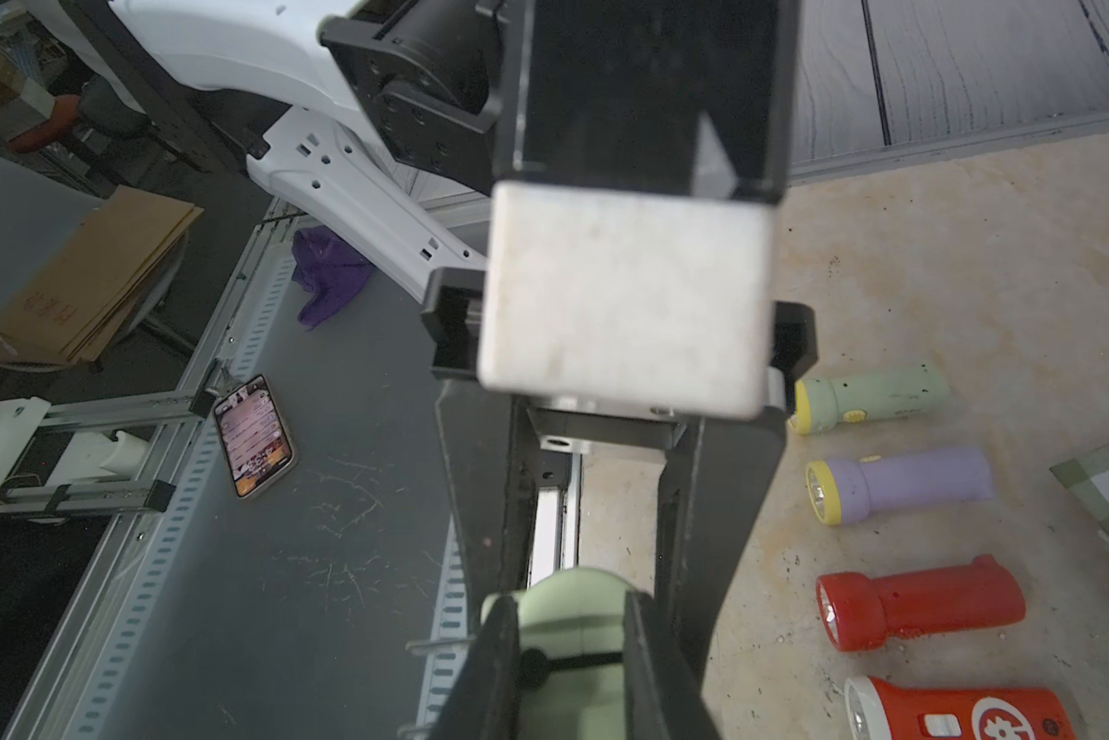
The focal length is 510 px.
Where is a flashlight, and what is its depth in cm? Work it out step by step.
Position in the image: (942, 600)
Edges: (822, 616), (1017, 584)
Span in pixels = sqrt((1017 - 822)^2 + (616 - 584)^2) = 198 px
Physical span ≈ 12.7 cm
Depth = focal length * physical span / span in pixels = 510 * 12.7 / 198 = 32.7 cm
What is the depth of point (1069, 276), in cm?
45.2
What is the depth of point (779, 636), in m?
0.38
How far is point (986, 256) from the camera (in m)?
0.48
